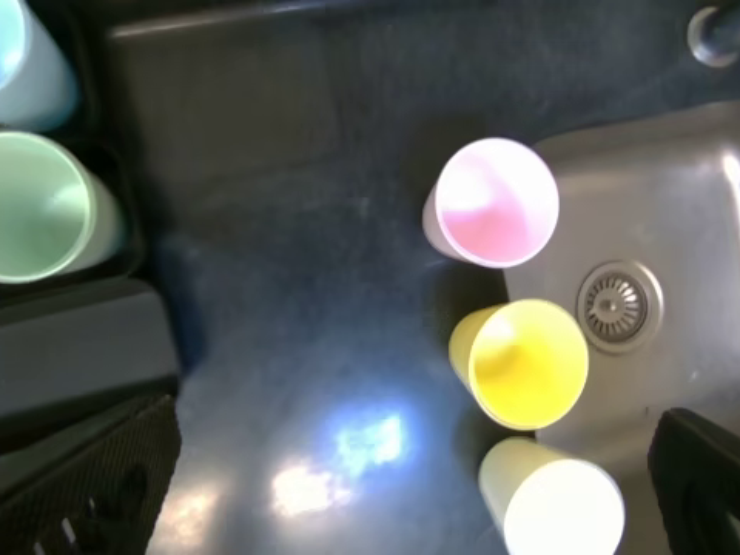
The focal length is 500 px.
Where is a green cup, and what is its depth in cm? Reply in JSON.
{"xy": [11, 207], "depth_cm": 27.9}
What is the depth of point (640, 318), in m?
0.414
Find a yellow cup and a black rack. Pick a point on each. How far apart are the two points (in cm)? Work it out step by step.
Yellow cup: at (526, 363), depth ≈ 34.2 cm
Black rack: at (45, 347), depth ≈ 32.4 cm
Offset in the image plane ≈ 31.9 cm
Depth offset = 34.2 - 32.4 = 1.8 cm
Straight-line distance = √(offset in the image plane² + depth offset²) = √(31.9² + 1.8²) = 32.0 cm
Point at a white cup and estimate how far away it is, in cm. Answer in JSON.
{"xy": [561, 501], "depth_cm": 29.5}
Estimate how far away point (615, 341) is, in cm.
41.0
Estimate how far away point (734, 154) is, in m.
0.437
